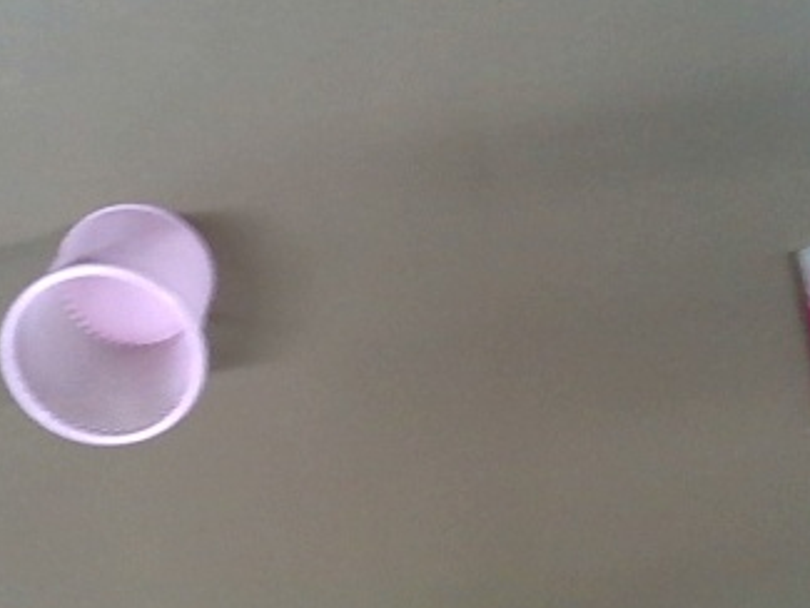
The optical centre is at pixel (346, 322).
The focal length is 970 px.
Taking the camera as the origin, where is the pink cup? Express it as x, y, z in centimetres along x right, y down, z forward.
[-12.5, 2.4, 50.9]
